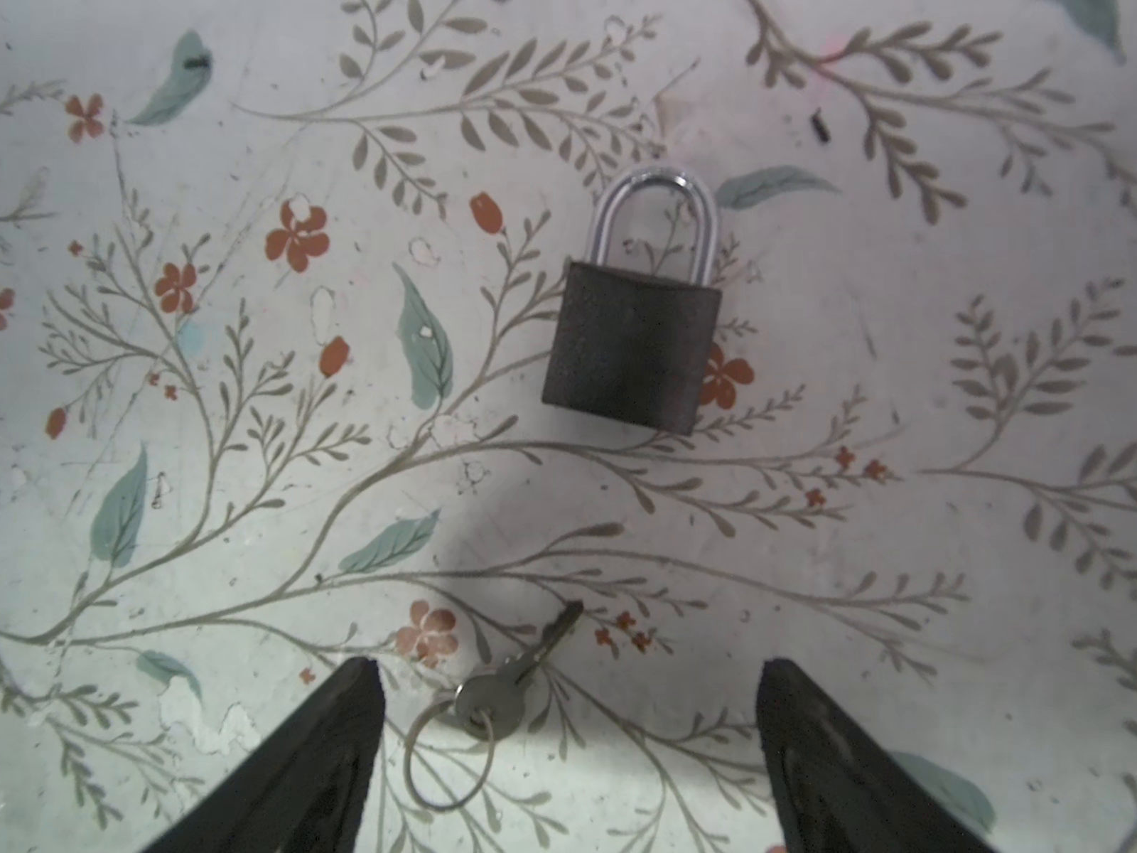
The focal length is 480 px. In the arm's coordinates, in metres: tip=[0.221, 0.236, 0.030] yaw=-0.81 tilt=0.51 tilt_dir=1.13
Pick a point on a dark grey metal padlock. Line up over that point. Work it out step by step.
Dark grey metal padlock: at (631, 343)
Spot straight below the gripper: (579, 648)
Error right in the picture ≈ 0.013 m
Error up in the picture ≈ 0.064 m
Picture right, in the arm's axes = (cos(yaw), sin(yaw)) = (cos(-0.81), sin(-0.81)) = (0.689, -0.724)
Picture up, in the arm's axes = (-sin(yaw), cos(yaw)) = (0.724, 0.689)
Move = error right × picture right + error up × picture up = 0.013 × (0.689, -0.724) + 0.064 × (0.724, 0.689) = (0.055, 0.035) m
Target = tip + move = (0.221, 0.236) + (0.055, 0.035) = (0.276, 0.271) m
Length of the move = √(0.055² + 0.035²) = 0.065 m
Already lined up (within 0.02 m)? 0.065 ≥ 0.02, so no
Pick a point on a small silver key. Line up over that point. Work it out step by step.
Small silver key: at (492, 702)
Spot straight below the gripper: (579, 648)
Error right in the picture ≈ -0.021 m
Error up in the picture ≈ -0.013 m
Picture right, in the arm's axes = (cos(yaw), sin(yaw)) = (cos(-0.81), sin(-0.81)) = (0.689, -0.724)
Picture up, in the arm's axes = (-sin(yaw), cos(yaw)) = (0.724, 0.689)
Move = error right × picture right + error up × picture up = -0.021 × (0.689, -0.724) + (-0.013) × (0.724, 0.689) = (-0.024, 0.006) m
Target = tip + move = (0.221, 0.236) + (-0.024, 0.006) = (0.197, 0.242) m
Length of the move = √((-0.024)² + 0.006²) = 0.025 m
Already lined up (within 0.02 m)? 0.025 ≥ 0.02, so no
